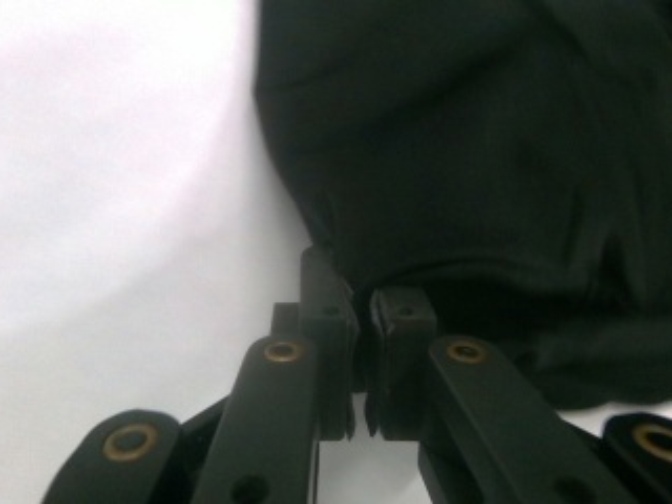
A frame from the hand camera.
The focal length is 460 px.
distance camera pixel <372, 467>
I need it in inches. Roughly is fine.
5 in

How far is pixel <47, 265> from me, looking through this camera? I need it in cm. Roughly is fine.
11 cm

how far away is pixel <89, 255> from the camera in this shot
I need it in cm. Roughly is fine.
11 cm

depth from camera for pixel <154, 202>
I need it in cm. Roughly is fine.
12 cm

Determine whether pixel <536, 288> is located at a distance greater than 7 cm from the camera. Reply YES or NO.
YES

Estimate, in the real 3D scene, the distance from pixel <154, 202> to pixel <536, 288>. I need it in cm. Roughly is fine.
12 cm

